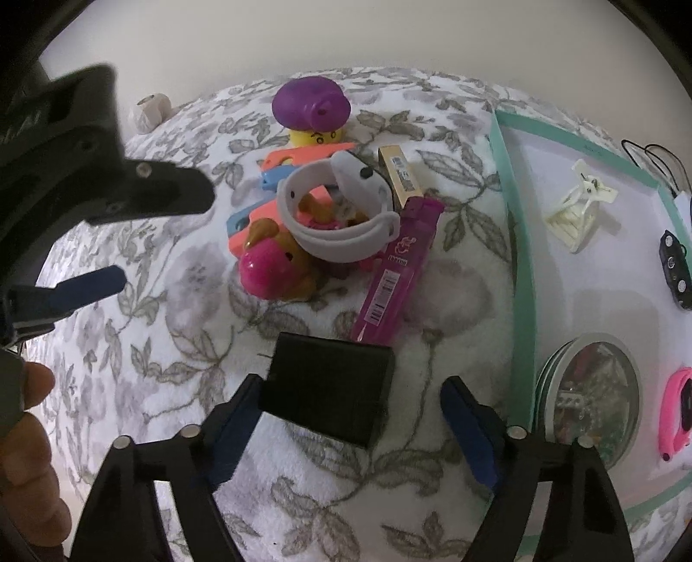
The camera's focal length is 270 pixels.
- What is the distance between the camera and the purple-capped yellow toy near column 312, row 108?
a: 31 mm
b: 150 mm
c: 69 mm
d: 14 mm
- b
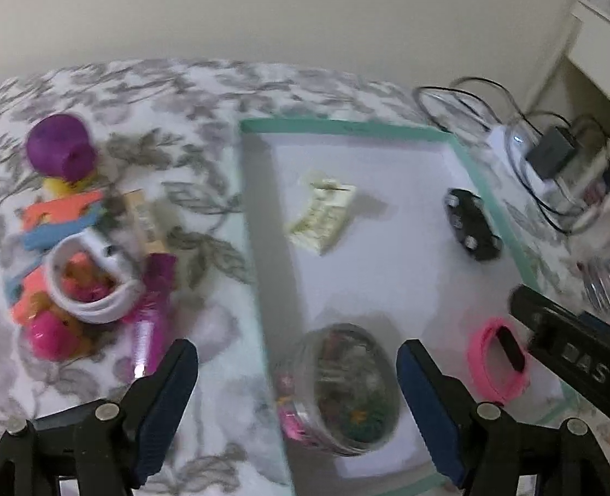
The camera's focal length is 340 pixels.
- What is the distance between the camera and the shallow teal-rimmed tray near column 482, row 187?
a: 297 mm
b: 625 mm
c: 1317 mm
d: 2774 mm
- a
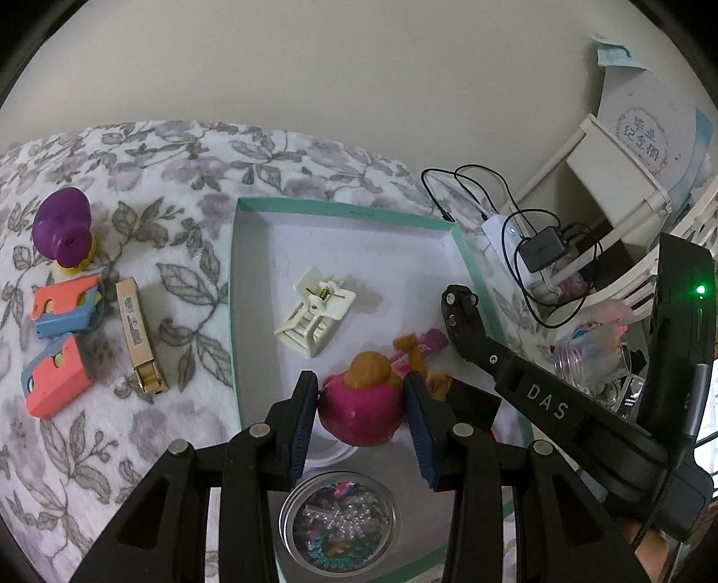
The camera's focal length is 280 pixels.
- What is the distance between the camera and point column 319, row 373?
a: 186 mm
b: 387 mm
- a
